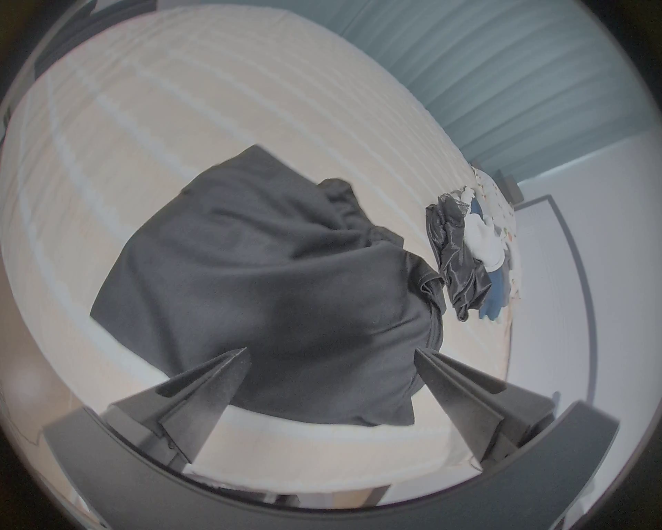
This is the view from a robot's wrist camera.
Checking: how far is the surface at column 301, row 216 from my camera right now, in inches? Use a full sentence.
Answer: In camera coordinates, the surface at column 301, row 216 has a depth of 5.9 inches.
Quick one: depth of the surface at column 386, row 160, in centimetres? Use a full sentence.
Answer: In camera coordinates, the surface at column 386, row 160 has a depth of 28.8 centimetres.
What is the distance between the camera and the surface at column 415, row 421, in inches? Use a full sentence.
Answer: Seen from the camera, the surface at column 415, row 421 lies at a depth of 7.8 inches.
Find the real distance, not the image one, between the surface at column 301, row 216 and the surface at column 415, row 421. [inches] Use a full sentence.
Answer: distance from the surface at column 301, row 216 to the surface at column 415, row 421 is roughly 12.5 inches
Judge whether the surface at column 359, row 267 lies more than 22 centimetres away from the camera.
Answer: No.
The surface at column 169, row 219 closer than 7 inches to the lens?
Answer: Yes.
